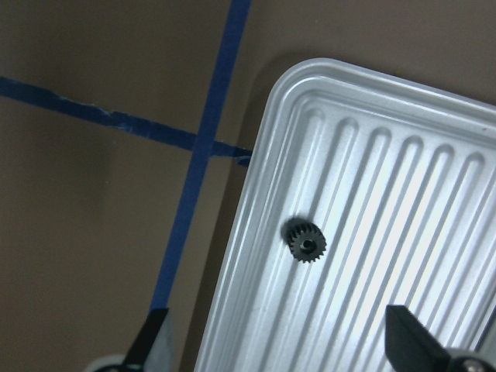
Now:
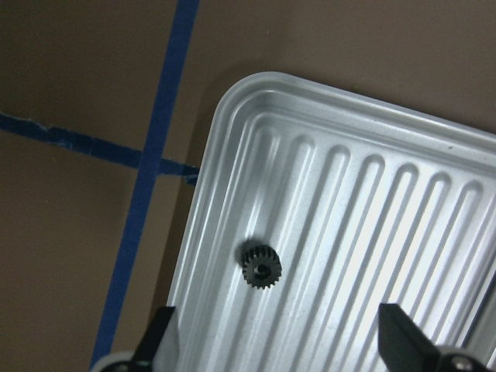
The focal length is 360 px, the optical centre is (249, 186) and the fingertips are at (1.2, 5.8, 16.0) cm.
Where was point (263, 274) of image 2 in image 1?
[309, 248]
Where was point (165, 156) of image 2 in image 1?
[218, 139]
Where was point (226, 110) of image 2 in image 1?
[278, 95]
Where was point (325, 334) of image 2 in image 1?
[362, 307]
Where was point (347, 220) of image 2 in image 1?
[386, 198]
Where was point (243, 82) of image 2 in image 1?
[295, 68]
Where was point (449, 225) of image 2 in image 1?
[481, 204]
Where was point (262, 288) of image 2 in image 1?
[307, 262]
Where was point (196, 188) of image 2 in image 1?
[248, 170]
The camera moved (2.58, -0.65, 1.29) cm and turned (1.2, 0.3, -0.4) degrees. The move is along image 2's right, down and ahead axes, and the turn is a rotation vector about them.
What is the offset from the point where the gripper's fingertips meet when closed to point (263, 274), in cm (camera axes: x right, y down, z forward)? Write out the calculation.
In image 1: (309, 248)
Lens distortion: small
Without the rotation = (309, 248) rotated by (-1.2, -0.3, 0.4) degrees = (307, 256)
Disparity in x = 307 - 263 = 44 px
Pixels from centre = 307 - 249 = 58 px
Depth = (focal length · move right - pixels from centre · move ahead) / disparity = (360 · 2.58 - 58 · 1.29) / 44 = (928.8 - 74.82) / 44 = 853.98 / 44 = 19.4 cm
Right of the camera = (x - centre x) · depth / focal length = (263 - 249) · 19.4 / 360 = 0.8 cm
Down from the camera = (y - centre y) · depth / focal length = (274 - 186) · 19.4 / 360 = 4.7 cm
Offset = (right, down, depth) - fingertips = (0.8, 4.7, 19.4) - (1.2, 5.8, 16.0) = (-0.4, -1.1, 3.4) cm
Between the fingers? no
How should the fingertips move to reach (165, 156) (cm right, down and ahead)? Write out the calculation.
In image 1: (218, 139)
Lens distortion: small
Without the rotation = (218, 139) rotated by (-1.2, -0.3, 0.4) degrees = (216, 146)
Disparity in x = 216 - 165 = 51 px
Pixels from centre = 216 - 249 = -33 px
Depth = (focal length · move right - pixels from centre · move ahead) / disparity = (360 · 2.58 - (-33) · 1.29) / 51 = (928.8 - (-42.57)) / 51 = 971.37 / 51 = 19.0 cm
Right of the camera = (x - centre x) · depth / focal length = (165 - 249) · 19.0 / 360 = -4.4 cm
Down from the camera = (y - centre y) · depth / focal length = (156 - 186) · 19.0 / 360 = -1.6 cm
Offset = (right, down, depth) - fingertips = (-4.4, -1.6, 19.0) - (1.2, 5.8, 16.0) = (-5.6, -7.4, 3.0) cm
Between the fingers? no
